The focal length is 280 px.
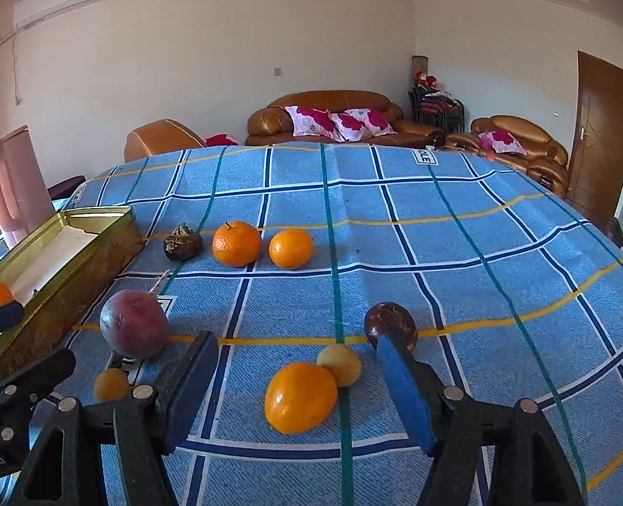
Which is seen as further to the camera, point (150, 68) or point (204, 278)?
point (150, 68)

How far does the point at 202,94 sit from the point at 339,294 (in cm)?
262.7

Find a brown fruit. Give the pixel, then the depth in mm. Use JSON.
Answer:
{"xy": [182, 244], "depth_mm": 262}

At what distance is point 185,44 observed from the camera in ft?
5.897

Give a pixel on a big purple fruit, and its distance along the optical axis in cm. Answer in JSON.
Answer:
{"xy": [135, 324], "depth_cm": 14.9}

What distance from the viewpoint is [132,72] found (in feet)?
5.420

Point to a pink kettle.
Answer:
(16, 184)

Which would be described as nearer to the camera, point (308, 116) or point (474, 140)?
point (308, 116)

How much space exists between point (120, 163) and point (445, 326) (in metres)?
2.639

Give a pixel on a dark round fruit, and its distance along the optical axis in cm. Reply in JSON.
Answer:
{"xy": [390, 323], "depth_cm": 16.4}

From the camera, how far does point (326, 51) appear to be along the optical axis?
262.6cm

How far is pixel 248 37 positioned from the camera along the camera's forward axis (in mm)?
2093

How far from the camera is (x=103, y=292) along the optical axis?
0.232 metres

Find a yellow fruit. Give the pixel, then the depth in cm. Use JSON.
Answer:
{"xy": [341, 364], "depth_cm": 14.7}

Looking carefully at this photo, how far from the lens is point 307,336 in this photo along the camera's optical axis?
19.0cm

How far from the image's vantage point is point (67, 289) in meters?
0.185

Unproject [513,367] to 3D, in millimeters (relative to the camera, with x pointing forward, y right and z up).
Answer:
(150, 145, -79)

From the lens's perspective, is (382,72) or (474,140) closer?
(474,140)

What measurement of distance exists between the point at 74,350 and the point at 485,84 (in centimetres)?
439.2

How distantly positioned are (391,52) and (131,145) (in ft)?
11.762

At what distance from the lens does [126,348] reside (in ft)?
0.480

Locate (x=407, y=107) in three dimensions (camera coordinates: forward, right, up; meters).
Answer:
(3.641, 1.451, 2.166)

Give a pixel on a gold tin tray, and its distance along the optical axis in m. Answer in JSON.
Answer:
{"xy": [78, 262], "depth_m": 0.199}
